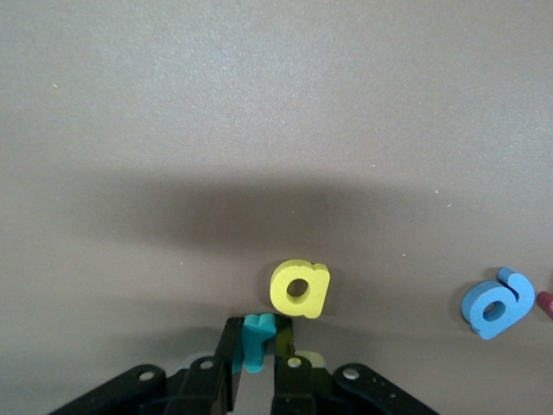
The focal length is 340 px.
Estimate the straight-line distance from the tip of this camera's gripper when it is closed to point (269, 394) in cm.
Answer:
2.9

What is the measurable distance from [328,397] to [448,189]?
102 millimetres

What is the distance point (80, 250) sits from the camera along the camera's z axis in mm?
143

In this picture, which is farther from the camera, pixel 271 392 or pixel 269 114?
pixel 271 392

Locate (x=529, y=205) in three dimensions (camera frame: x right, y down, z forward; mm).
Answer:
(117, -3, 155)

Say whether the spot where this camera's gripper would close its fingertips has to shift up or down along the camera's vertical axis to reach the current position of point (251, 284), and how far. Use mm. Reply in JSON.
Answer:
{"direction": "up", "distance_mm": 29}

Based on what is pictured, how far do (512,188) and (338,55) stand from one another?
10.0 centimetres

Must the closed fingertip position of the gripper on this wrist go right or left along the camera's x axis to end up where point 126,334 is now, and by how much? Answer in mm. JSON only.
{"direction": "left", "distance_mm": 60}

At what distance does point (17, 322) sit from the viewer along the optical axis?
0.483 feet

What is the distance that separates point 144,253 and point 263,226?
0.053 m

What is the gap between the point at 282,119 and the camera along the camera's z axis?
138 mm

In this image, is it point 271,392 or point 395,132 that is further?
point 271,392

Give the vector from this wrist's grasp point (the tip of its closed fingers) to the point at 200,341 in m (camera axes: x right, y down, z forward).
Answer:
(-0.026, -0.002, -0.008)

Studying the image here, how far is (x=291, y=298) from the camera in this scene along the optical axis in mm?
151

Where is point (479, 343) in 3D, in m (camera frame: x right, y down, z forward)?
(0.102, 0.067, 0.169)

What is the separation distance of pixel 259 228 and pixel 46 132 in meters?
0.094

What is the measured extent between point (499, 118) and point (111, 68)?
0.535 feet

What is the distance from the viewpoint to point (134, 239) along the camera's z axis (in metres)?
0.144

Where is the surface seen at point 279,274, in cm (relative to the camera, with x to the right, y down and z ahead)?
(0.0, 2.7, 14.5)

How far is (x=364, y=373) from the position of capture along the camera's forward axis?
109 mm

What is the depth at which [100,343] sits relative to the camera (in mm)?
152

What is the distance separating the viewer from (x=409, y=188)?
14.8 centimetres

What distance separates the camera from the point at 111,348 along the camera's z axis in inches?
6.04

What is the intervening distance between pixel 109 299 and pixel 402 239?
135mm

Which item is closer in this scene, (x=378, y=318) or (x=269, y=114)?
(x=269, y=114)
